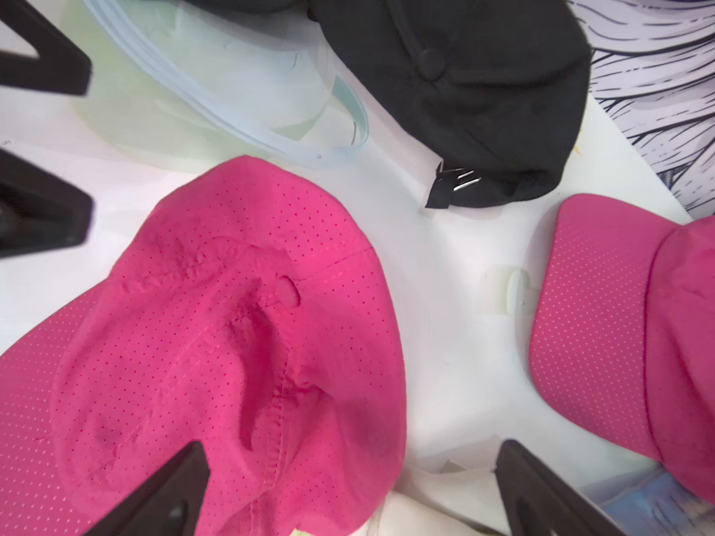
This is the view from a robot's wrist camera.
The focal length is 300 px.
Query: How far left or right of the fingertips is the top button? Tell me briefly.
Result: Something like 4.5 cm right.
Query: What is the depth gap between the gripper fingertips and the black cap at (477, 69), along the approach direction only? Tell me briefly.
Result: 14.3 cm more.
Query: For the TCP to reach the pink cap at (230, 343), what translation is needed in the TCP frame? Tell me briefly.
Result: 5.8 cm left, 0.0 cm up and 5.1 cm forward, gripper frame.
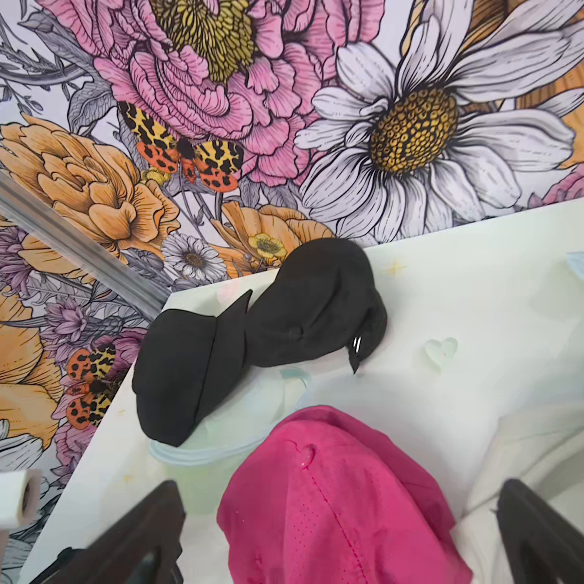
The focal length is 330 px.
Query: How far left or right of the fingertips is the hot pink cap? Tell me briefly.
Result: Something like 0.6 cm left.
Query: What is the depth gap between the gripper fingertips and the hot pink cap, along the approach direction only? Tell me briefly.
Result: 9.5 cm more.
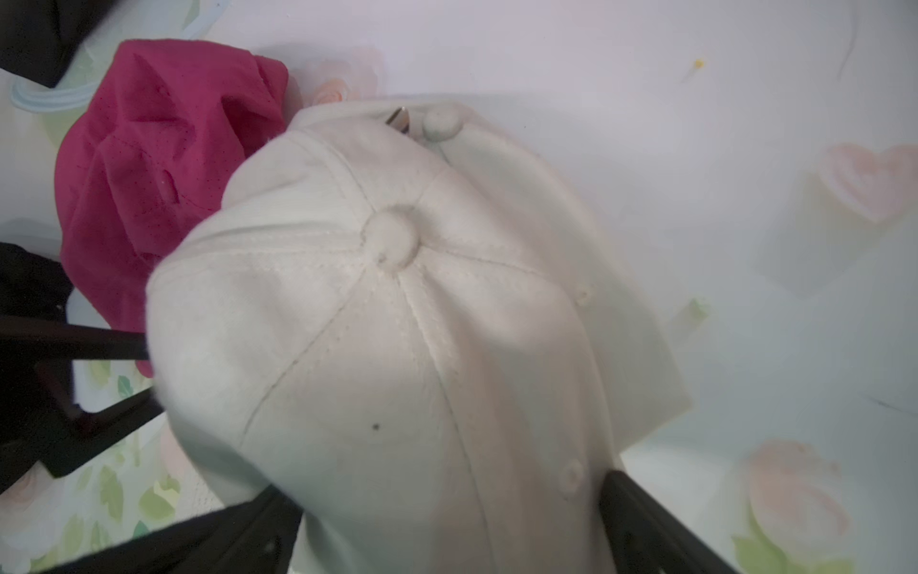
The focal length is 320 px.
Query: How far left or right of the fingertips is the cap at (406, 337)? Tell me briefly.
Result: Something like 1.1 cm left.
